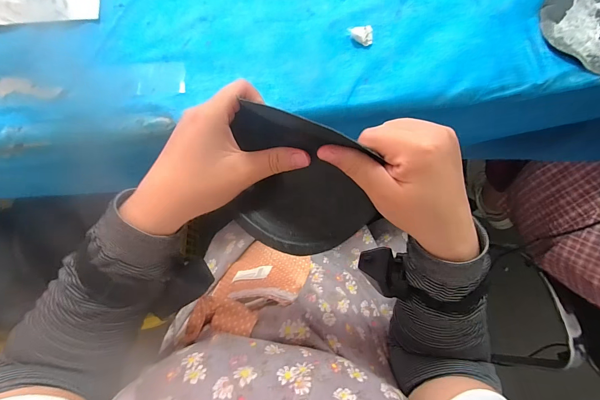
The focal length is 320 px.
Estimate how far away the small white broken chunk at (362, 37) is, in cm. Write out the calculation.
Endpoints: (349, 34), (373, 34)
True size ≈ 3.1 cm
Apparent size = 373 − 349 = 24 px
Distance from the camera = focal length × true size / apparent size = 320 × 3.1 / 24 = 41.3 cm
